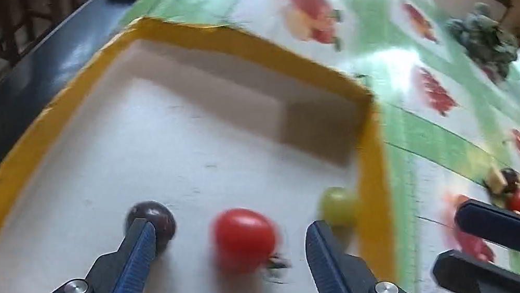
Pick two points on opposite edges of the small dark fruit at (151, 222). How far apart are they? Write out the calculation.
Physical span ≈ 2.5 cm
Opposite edges: (130, 208), (172, 237)
Apparent span = √((172 - 130)² + (237 - 208)²) = 51 px
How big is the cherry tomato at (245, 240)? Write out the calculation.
Physical span ≈ 3.3 cm
Opposite edges: (239, 208), (251, 271)
Apparent span = √((251 - 239)² + (271 - 208)²) = 64 px
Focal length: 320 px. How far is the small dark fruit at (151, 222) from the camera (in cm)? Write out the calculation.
Depth = focal length · physical span / apparent span = 320 · 2.5 / 51 = 15.7 cm
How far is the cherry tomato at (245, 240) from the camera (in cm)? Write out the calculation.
Depth = focal length · physical span / apparent span = 320 · 3.3 / 64 = 16.5 cm
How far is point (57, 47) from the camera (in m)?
0.237
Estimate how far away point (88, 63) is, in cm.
17.3
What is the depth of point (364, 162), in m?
0.196
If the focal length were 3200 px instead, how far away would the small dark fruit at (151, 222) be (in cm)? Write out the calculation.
Depth = focal length · physical span / apparent span = 3200 · 2.5 / 51 = 156.9 cm
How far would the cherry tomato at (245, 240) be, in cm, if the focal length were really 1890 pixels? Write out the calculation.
Depth = focal length · physical span / apparent span = 1890 · 3.3 / 64 = 97.5 cm
